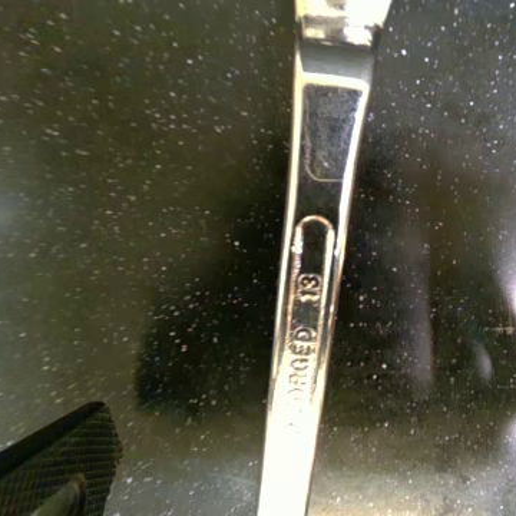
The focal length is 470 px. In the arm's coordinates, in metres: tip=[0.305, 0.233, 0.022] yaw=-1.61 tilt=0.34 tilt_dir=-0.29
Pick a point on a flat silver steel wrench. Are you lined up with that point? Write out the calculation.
Flat silver steel wrench: at (311, 287)
Going straight down, the gripper lands at: (328, 412)
Offset right in the picture: about -0.004 m
Offset up in the picture: about 0.029 m
Picture right, in the arm's axes = (cos(yaw), sin(yaw)) = (cos(-1.61), sin(-1.61)) = (-0.039, -0.999)
Picture up, in the arm's axes = (-sin(yaw), cos(yaw)) = (0.999, -0.039)
Move = offset right * picture right + offset up * picture up = -0.004 * (-0.039, -0.999) + 0.029 * (0.999, -0.039) = (0.029, 0.003) m
Target = tip + move = (0.305, 0.233) + (0.029, 0.003) = (0.334, 0.236) m
Distance to move = sqrt(0.029^2 + 0.003^2) = 0.029 m
Lined up (within 0.02 m)? 0.029 >= 0.02, so no
